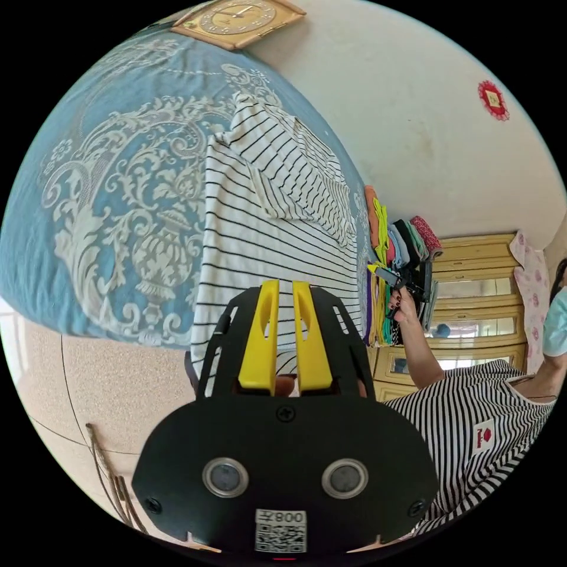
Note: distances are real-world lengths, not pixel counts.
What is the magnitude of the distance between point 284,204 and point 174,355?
84.0 centimetres

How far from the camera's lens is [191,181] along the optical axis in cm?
21.2

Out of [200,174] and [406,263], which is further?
[406,263]

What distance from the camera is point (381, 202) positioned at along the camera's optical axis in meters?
1.269

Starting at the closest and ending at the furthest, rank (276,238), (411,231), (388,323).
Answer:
(276,238), (388,323), (411,231)

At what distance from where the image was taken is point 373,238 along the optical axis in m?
0.989

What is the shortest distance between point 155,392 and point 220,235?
0.895m

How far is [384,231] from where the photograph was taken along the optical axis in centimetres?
100.4

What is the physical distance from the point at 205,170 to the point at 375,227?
1097mm

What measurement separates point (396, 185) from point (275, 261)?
1441 mm

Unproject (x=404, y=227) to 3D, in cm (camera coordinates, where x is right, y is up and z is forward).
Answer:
(114.2, 58.5, 128.2)

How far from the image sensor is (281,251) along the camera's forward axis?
33.3 centimetres

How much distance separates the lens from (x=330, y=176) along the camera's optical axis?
61.0 cm

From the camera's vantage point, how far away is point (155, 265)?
176mm

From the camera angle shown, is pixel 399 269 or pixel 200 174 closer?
pixel 200 174

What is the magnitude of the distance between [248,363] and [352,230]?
76.6cm

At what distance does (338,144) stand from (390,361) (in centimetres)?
230.4

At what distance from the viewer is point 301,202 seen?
40.1cm

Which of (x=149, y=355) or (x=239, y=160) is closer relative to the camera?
(x=239, y=160)

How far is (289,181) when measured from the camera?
1.205ft

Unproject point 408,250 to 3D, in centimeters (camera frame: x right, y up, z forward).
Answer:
(114.7, 35.9, 126.6)

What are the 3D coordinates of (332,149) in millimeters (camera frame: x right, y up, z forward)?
(252, 736, 672)

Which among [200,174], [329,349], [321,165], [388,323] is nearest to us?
[329,349]
